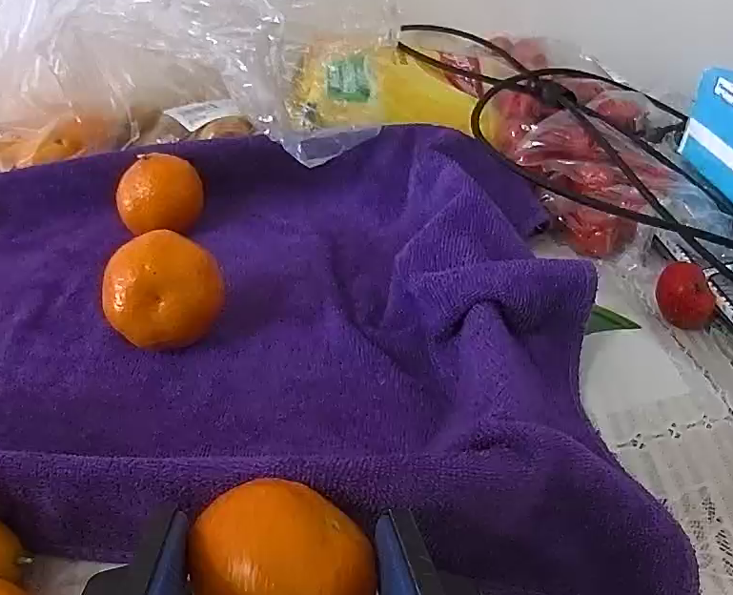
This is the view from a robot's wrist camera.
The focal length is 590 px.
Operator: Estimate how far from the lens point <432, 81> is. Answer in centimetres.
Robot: Estimated at 32.0 cm.
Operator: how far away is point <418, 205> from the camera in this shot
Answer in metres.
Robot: 0.242 m or so.
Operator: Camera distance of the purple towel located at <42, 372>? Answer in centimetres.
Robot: About 20.1 cm from the camera.
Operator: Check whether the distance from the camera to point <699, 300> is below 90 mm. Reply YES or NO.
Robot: NO
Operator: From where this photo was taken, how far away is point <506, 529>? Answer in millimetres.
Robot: Around 127 mm.
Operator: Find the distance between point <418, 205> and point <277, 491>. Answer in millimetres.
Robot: It comes to 157 mm.
